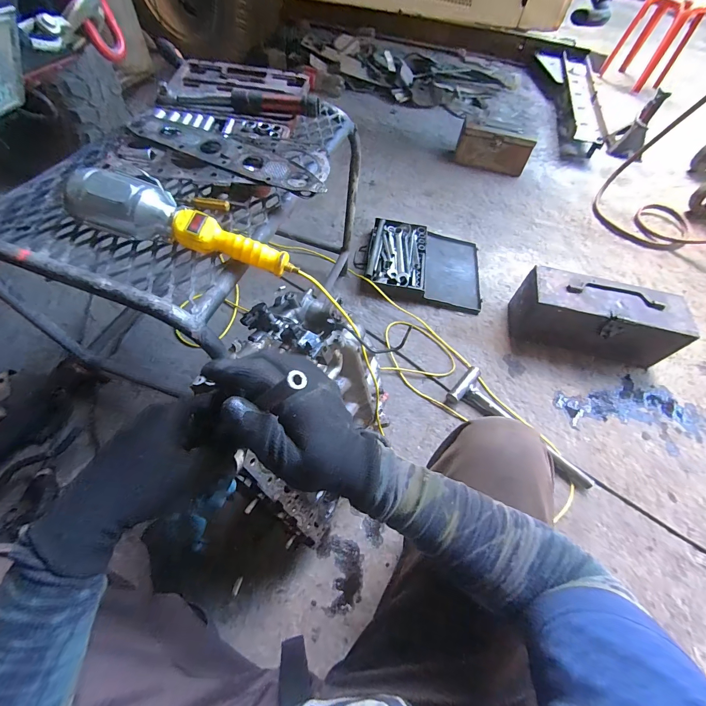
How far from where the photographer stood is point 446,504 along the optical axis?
299 mm

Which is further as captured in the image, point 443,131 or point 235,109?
point 443,131

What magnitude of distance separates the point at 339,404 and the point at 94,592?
22.5 centimetres

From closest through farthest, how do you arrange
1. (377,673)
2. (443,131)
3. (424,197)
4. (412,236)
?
(377,673) → (412,236) → (424,197) → (443,131)

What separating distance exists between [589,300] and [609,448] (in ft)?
1.374

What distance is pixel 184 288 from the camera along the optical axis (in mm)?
464

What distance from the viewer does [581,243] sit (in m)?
1.410

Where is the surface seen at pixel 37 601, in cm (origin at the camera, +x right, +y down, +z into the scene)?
(-20.4, 16.1, 22.0)

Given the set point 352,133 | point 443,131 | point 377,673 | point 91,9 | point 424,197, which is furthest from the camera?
point 443,131

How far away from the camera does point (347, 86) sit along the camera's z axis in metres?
1.852

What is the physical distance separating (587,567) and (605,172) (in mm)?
2146

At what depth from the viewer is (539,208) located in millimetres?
1508

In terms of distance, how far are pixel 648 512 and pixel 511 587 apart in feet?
2.865

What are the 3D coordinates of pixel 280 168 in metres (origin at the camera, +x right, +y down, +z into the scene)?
(-0.121, -0.307, 0.567)

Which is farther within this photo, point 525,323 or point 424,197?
point 424,197

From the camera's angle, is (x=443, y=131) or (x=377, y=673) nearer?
(x=377, y=673)

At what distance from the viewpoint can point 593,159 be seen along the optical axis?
5.987 feet

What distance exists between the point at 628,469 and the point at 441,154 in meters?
1.471

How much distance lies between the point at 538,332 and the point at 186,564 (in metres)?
1.064

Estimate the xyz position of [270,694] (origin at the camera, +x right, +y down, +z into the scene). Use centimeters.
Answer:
(-8.9, 36.8, 36.6)

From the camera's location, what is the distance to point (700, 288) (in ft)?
4.536

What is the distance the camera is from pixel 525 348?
1037 millimetres

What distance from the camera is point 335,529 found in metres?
0.756
